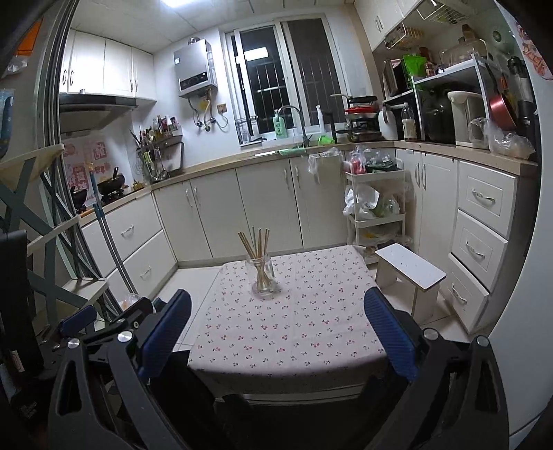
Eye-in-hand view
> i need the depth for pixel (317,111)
I'd estimate 5.6 ft.
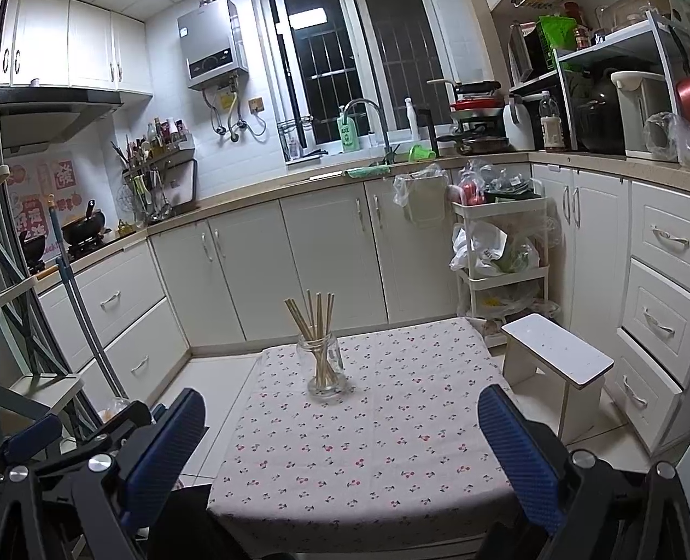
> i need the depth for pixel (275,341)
I'd estimate 5.6 ft.
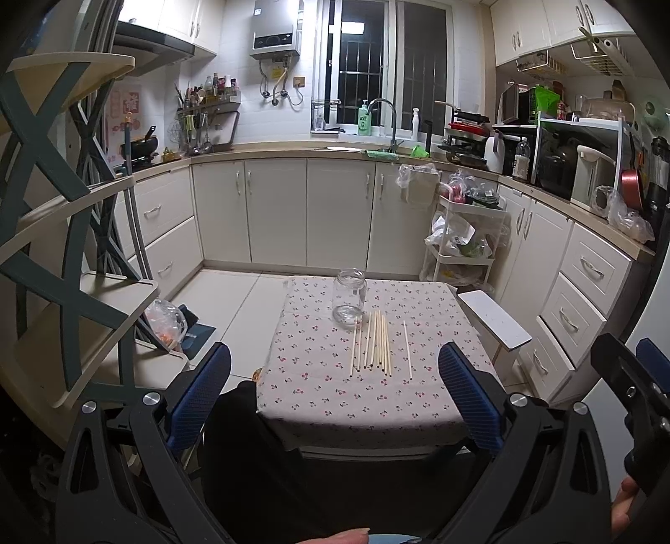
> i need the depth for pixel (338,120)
I'd estimate 5.8 ft.
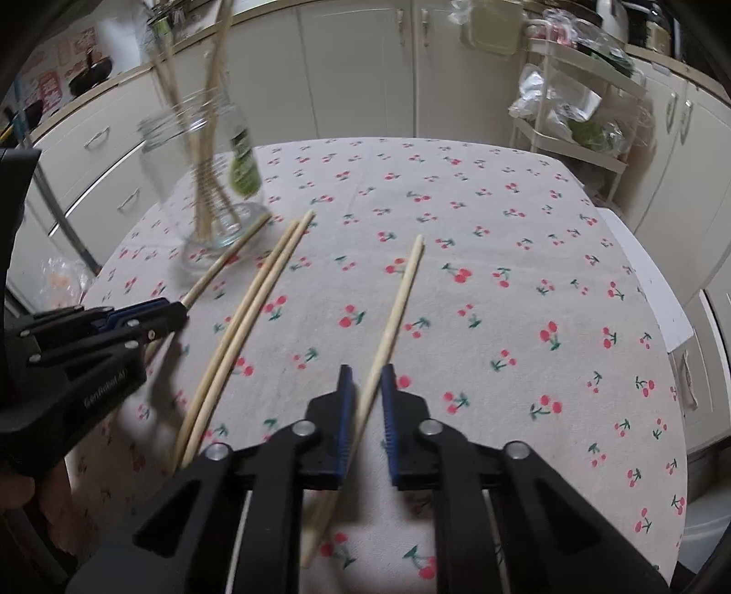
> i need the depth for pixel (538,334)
I'd estimate 0.4 ft.
